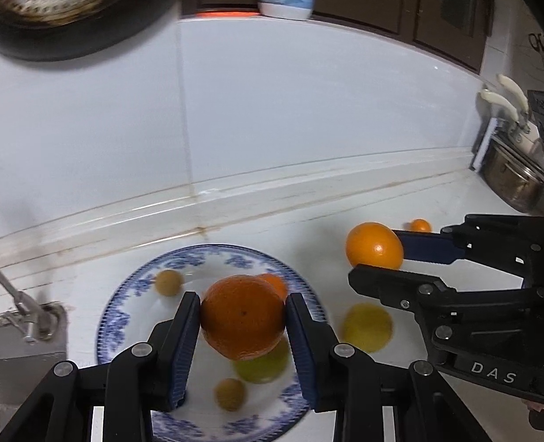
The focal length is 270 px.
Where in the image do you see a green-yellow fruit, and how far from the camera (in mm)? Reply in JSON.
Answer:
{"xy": [261, 365], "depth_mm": 182}

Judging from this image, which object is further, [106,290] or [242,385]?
[106,290]

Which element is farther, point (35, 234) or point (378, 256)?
point (35, 234)

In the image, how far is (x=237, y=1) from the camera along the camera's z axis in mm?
237

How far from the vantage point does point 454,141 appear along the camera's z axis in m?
0.508

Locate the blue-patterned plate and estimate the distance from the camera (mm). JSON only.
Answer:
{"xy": [126, 319], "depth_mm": 221}

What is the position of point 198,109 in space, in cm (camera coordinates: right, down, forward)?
(-7.1, -11.2, 24.8)

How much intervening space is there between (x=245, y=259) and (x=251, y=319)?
185 millimetres

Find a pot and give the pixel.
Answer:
[515, 177]

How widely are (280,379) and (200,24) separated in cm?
32.0

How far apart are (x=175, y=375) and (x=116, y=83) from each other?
0.779ft

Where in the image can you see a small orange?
[275, 282]

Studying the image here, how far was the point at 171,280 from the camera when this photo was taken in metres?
0.250

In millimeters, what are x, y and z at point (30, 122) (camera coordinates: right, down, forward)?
(-220, -97, 165)

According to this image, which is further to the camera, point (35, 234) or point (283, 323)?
point (35, 234)

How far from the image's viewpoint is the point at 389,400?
0.213 ft

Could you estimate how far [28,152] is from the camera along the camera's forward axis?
0.180 metres

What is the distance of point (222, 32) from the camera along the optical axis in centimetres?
20.6

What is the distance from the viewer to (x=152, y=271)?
26.5 cm

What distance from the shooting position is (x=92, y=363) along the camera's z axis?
18.9cm

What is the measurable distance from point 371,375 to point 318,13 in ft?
1.287
